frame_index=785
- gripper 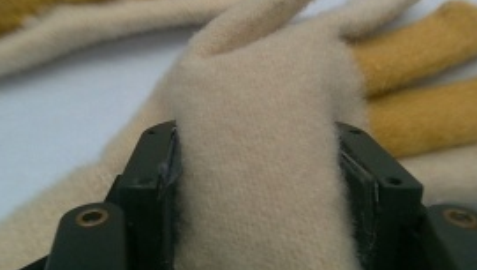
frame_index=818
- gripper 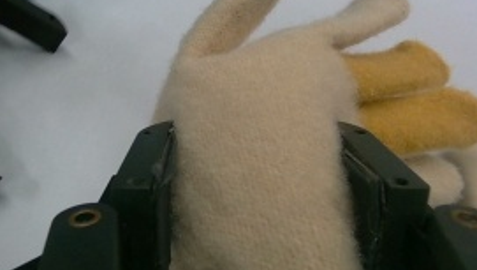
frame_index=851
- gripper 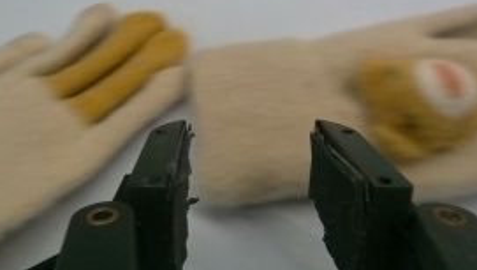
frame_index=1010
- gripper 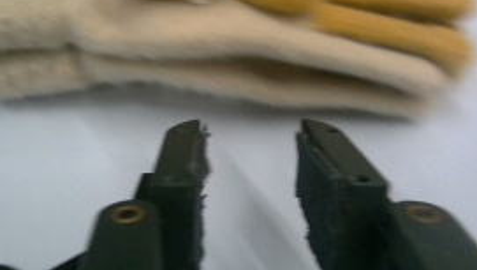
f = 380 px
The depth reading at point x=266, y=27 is 13.2 cm.
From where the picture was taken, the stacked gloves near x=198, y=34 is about 12.9 cm away.
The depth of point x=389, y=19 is 14.6 cm.
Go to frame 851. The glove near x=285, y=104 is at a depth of 14.3 cm.
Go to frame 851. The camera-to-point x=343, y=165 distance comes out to 8.5 cm.
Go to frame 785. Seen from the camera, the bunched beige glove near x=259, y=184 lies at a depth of 8.3 cm.
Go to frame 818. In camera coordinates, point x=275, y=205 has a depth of 8.0 cm.
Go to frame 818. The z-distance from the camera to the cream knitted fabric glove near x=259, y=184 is 8.3 cm.
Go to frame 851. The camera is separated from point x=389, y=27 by 16.6 cm.
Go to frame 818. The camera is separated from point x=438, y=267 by 6.4 cm.
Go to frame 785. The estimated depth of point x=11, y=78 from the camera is 14.1 cm.
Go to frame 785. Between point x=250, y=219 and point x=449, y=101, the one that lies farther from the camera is point x=449, y=101.
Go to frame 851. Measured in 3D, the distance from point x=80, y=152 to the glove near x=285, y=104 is 8.1 cm.
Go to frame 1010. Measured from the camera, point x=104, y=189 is 13.9 cm away.
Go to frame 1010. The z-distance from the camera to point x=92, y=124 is 15.3 cm.
